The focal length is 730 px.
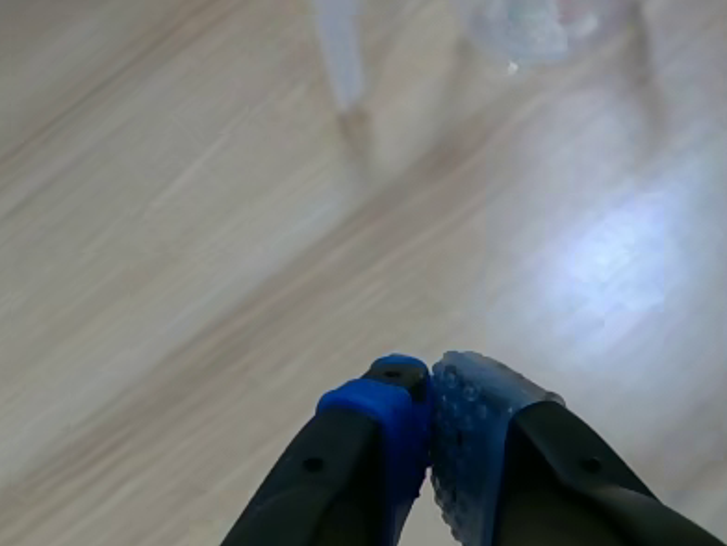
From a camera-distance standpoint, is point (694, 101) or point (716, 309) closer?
point (716, 309)

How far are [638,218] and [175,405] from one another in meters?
0.19

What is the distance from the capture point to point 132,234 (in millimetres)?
339

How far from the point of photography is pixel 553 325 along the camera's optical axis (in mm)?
249

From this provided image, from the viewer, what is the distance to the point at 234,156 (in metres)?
0.34

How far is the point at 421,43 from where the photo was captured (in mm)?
341

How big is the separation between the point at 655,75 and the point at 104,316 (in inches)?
9.69

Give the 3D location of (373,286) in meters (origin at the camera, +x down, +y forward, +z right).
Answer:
(0.006, 0.281, 0.004)

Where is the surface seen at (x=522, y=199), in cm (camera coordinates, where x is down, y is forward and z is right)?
(-2.7, 28.0, 6.0)

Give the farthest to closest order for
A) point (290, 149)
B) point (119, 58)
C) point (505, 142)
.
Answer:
1. point (119, 58)
2. point (290, 149)
3. point (505, 142)

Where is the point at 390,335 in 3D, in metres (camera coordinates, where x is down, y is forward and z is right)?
(0.023, 0.267, 0.010)

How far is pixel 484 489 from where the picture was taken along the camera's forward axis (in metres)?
0.10

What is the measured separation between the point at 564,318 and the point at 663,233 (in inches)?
1.81

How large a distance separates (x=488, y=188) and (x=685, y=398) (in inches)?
4.30

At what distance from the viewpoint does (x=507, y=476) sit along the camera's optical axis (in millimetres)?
94

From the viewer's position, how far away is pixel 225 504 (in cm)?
25.1

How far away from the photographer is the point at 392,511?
103mm

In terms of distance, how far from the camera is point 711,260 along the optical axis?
0.24 meters

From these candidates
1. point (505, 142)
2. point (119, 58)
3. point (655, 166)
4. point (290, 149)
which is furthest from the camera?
point (119, 58)

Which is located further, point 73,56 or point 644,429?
point 73,56

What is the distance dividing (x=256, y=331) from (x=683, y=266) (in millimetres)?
157

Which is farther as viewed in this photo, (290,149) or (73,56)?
(73,56)

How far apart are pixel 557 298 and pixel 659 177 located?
5.9cm
